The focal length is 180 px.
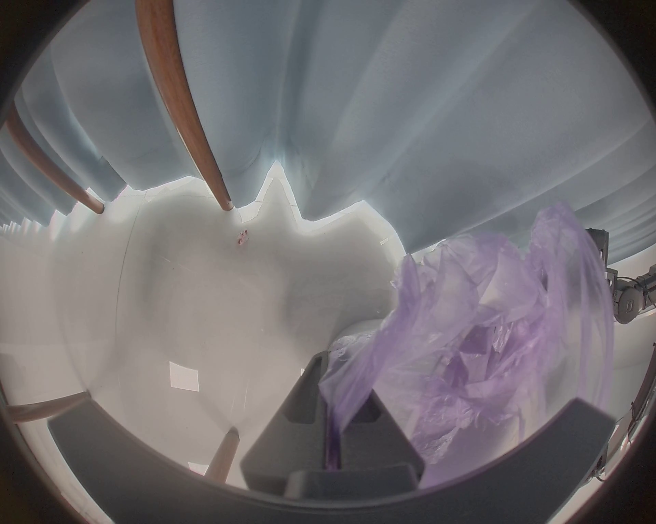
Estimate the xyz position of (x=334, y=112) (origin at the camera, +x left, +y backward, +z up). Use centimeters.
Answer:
(-0.6, -13.2, 13.6)

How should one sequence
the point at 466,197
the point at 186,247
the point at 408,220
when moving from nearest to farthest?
the point at 466,197 → the point at 186,247 → the point at 408,220

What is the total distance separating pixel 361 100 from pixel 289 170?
0.217 meters

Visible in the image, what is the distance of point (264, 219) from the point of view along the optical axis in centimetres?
31.1

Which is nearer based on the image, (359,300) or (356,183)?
(356,183)

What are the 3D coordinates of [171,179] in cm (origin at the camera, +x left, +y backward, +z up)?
(29.8, -25.0, 15.7)

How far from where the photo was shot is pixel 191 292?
24.6 cm

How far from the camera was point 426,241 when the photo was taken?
0.308 metres

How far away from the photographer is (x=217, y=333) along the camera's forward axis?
24.7 cm

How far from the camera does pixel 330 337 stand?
300mm

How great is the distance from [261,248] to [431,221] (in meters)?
0.298

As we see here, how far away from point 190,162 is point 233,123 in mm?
185

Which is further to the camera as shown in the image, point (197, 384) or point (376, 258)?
point (376, 258)

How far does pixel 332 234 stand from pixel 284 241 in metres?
0.095

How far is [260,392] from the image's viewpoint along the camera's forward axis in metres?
0.244

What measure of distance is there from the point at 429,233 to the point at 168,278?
465 millimetres

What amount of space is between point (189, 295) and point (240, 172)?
8.25 inches

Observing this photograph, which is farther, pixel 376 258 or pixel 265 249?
pixel 376 258

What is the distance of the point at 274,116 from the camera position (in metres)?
0.195

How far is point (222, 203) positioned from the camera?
0.793ft

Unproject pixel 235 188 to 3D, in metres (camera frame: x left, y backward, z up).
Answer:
(0.130, -0.222, 0.103)

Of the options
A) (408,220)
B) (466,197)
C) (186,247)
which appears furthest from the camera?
(408,220)

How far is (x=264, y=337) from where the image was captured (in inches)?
10.55
